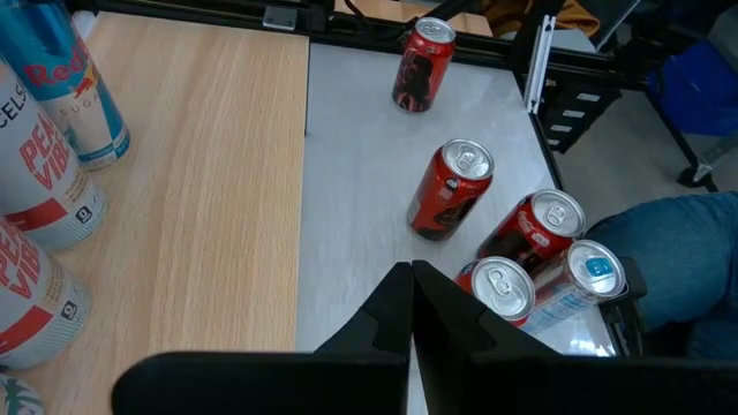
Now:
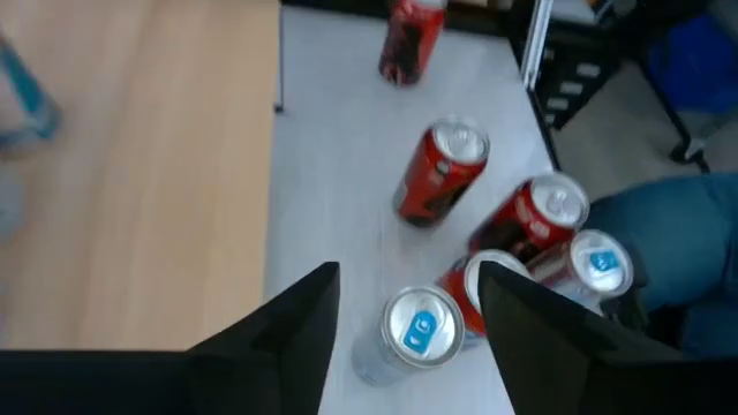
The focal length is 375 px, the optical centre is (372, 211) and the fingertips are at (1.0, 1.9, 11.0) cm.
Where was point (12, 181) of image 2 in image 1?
[98, 190]
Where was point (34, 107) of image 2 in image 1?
[114, 131]
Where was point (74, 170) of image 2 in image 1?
[142, 182]
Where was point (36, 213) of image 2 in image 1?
[112, 217]
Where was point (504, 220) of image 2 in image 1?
[508, 232]
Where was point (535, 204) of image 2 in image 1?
[536, 217]
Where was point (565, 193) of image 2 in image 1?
[563, 207]
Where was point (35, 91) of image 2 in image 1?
[115, 117]
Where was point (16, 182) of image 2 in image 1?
[100, 191]
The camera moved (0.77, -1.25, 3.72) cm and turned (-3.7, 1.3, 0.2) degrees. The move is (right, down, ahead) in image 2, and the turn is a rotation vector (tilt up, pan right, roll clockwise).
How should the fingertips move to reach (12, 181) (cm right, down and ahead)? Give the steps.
Same point in image 1: (98, 190)
Lens distortion: small
Without the rotation = (98, 190) rotated by (3.7, -1.3, -0.2) degrees = (83, 166)
Disparity in x = 83 − 12 = 71 px
Pixels from centre = 83 − 372 = -289 px
Depth = (focal length × move right − pixels from centre × move ahead) ÷ disparity = (375 × 0.77 − (-289) × 3.72) ÷ 71 = (288.75 − (-1075.08)) ÷ 71 = 1363.83 ÷ 71 = 19.2 cm
Right of the camera ≈ -18.7 cm
Down from the camera ≈ -1.5 cm
From the fingertips = (right, down, depth) − fingertips = (-18.7, -1.5, 19.2) − (1.0, 1.9, 11.0) = (-19.7, -3.4, 8.2) cm
Is that point where the fingertips would close? no
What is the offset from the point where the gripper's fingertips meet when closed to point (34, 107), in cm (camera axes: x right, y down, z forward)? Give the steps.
Same point in image 1: (114, 131)
Lens distortion: small
Without the rotation = (114, 131) rotated by (3.7, -1.3, -0.2) degrees = (97, 105)
Disparity in x = 97 − 34 = 63 px
Pixels from centre = 97 − 372 = -275 px
Depth = (focal length × move right − pixels from centre × move ahead) ÷ disparity = (375 × 0.77 − (-275) × 3.72) ÷ 63 = (288.75 − (-1023)) ÷ 63 = 1311.75 ÷ 63 = 20.8 cm
Right of the camera ≈ -19.1 cm
Down from the camera ≈ -5.8 cm
From the fingertips = (right, down, depth) − fingertips = (-19.1, -5.8, 20.8) − (1.0, 1.9, 11.0) = (-20.1, -7.7, 9.8) cm
Is that point where the fingertips would close? no
